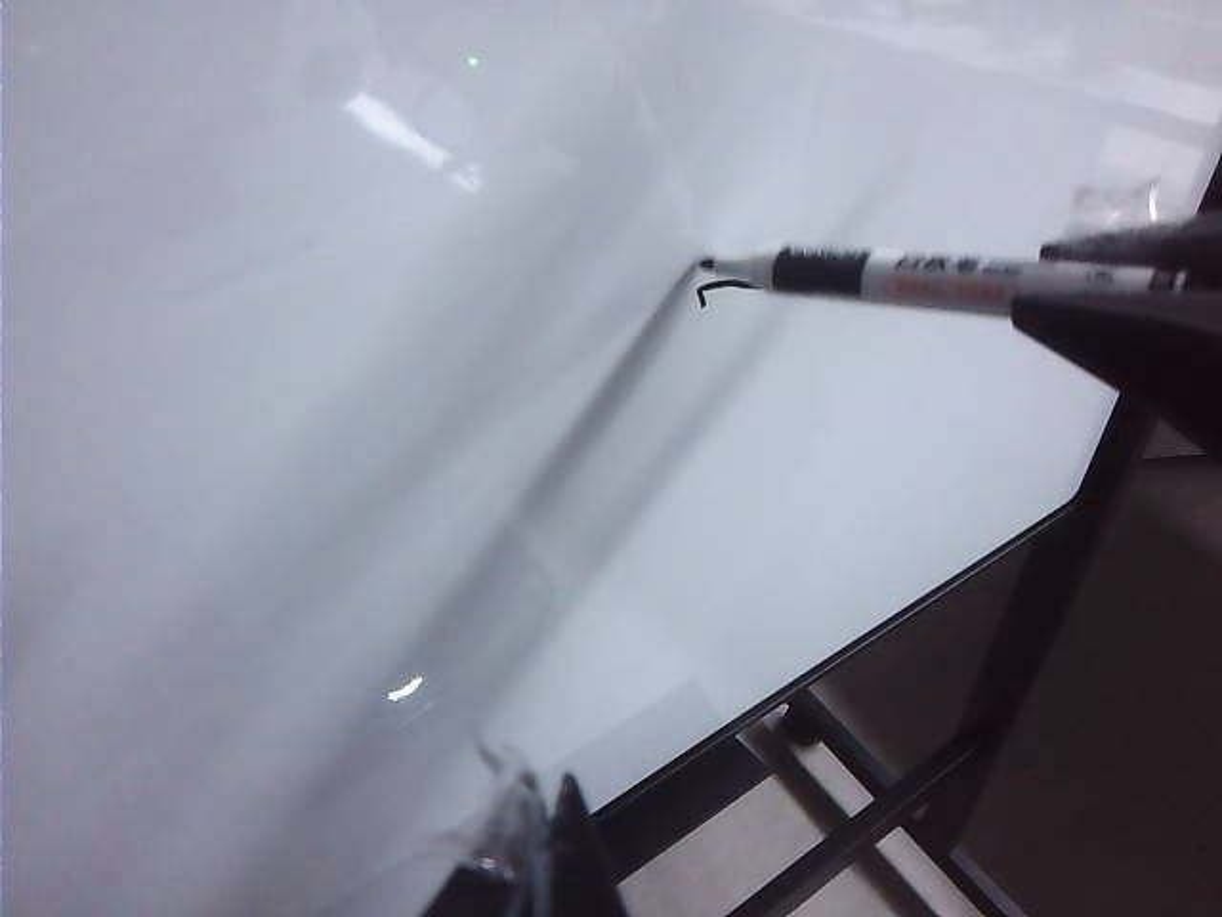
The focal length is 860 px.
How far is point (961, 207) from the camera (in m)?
0.35
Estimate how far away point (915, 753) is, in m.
1.14
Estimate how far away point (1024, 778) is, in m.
1.18
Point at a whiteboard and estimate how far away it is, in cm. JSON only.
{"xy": [396, 469], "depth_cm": 26.1}
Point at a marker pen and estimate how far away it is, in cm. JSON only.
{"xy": [884, 276], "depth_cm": 23.5}
